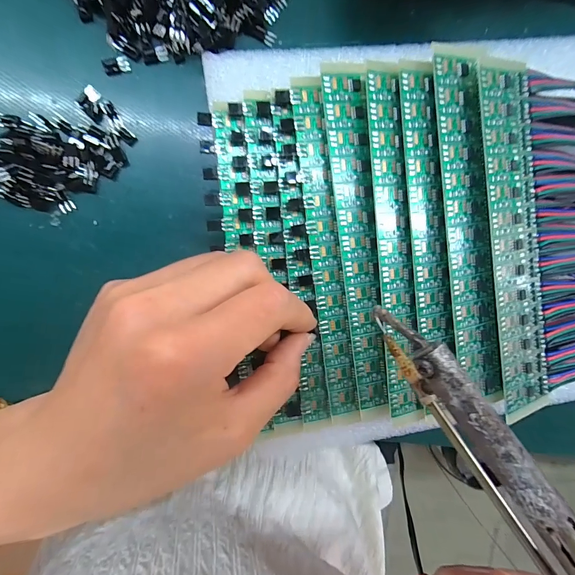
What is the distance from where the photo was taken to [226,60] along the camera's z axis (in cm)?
15.6

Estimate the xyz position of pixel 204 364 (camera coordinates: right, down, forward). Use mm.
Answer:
(-24, 22, 93)

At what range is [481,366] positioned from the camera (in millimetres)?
159

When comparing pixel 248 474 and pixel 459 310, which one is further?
pixel 248 474

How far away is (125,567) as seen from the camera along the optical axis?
189 millimetres

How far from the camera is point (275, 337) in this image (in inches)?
5.84

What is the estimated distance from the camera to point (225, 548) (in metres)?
0.212

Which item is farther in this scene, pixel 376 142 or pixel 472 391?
pixel 376 142

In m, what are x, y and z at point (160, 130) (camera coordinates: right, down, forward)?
(-0.064, -0.079, 0.165)

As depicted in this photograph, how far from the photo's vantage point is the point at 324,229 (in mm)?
158

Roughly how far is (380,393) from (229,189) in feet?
0.404

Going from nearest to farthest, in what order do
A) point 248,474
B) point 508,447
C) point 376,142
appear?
point 508,447
point 376,142
point 248,474

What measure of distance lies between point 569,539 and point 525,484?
0.061 ft

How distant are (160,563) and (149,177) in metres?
0.222

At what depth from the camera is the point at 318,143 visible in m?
0.155

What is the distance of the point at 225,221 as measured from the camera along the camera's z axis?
157 mm

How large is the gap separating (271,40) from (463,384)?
18.4cm

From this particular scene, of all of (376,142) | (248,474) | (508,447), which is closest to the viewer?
(508,447)

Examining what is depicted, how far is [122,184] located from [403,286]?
0.485 feet

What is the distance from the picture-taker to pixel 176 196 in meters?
0.169

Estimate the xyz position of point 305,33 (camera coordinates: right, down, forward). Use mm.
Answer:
(9, -133, 172)

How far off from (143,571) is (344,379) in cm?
16.4
